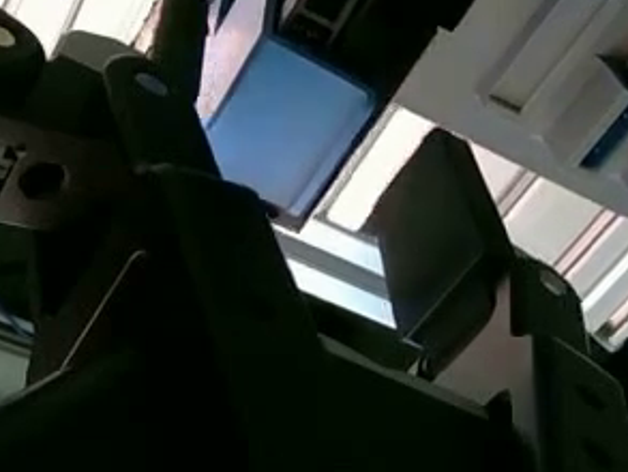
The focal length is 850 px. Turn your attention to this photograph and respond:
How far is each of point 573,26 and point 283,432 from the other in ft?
0.798

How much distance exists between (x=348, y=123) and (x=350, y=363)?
57 millimetres

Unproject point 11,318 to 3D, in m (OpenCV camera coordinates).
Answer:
(-0.412, 0.112, 1.140)

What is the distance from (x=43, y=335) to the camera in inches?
4.13

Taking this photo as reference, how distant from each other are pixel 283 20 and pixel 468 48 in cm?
17.3

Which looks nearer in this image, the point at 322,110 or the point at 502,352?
the point at 502,352

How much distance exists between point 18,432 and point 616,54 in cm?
27.4

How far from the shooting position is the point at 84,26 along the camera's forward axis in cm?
29.0

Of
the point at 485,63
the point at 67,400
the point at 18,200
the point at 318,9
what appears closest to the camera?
the point at 67,400

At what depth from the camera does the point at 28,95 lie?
0.102 meters

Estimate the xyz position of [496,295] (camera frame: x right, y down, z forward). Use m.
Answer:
(0.025, 0.008, 0.123)

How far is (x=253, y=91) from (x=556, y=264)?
25.4 cm

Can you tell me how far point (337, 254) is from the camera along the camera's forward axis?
0.353m

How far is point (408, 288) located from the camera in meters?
0.139

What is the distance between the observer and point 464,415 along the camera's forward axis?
0.302 feet

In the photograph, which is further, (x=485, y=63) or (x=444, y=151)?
(x=485, y=63)

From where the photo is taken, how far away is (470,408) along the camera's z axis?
3.72 inches

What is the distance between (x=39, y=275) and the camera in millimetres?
103

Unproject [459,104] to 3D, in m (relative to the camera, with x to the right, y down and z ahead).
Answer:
(0.051, -0.047, 0.304)

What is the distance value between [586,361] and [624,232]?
0.265 metres

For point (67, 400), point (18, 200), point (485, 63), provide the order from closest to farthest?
1. point (67, 400)
2. point (18, 200)
3. point (485, 63)

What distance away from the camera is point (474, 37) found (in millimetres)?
288
